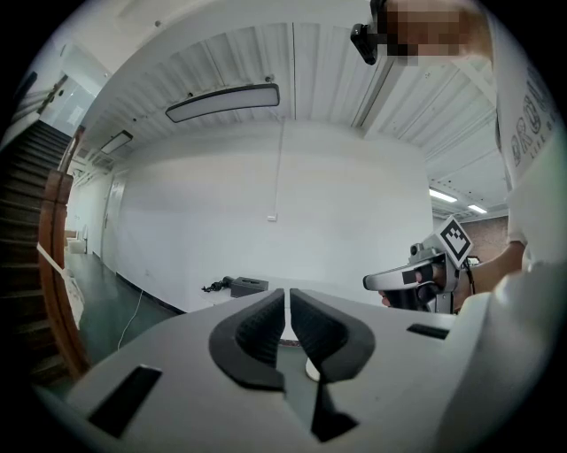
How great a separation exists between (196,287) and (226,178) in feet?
4.24

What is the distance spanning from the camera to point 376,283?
0.562 feet

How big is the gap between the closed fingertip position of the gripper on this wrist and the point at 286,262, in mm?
1176

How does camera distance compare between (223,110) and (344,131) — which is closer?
(223,110)

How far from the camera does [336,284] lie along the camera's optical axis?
3.904ft

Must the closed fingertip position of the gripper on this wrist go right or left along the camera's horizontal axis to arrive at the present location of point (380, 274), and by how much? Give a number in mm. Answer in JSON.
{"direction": "right", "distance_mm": 138}

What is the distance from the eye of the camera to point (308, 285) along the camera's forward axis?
120.8 centimetres

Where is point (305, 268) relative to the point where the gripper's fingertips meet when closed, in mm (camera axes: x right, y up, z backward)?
(190, -361, -1118)

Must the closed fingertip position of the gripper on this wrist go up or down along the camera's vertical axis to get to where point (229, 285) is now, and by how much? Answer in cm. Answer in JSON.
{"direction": "down", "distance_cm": 35.5}

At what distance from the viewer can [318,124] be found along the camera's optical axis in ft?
4.55

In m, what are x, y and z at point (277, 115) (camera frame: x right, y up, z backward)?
(-0.083, 1.374, -1.390)

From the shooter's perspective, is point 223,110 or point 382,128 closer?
point 223,110

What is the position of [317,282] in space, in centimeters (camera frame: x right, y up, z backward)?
(31.9, -55.5, -120.5)

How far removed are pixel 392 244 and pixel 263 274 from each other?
54.58 inches

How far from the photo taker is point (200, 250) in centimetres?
132.3

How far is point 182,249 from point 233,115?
1.78 meters

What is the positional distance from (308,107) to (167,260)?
2.52m

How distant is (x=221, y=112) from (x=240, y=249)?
67.49 inches

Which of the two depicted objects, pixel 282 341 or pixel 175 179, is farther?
pixel 175 179

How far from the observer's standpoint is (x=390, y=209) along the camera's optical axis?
1.23 metres

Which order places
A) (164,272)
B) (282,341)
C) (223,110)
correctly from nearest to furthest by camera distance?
(223,110)
(282,341)
(164,272)

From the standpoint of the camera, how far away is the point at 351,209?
1.26 metres

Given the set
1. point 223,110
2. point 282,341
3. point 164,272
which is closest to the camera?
point 223,110

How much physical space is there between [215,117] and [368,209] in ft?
7.18

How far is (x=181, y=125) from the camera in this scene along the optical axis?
140.7 cm

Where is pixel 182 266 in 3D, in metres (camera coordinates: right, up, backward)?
(-1.212, -0.495, -1.321)

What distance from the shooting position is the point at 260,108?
1292mm
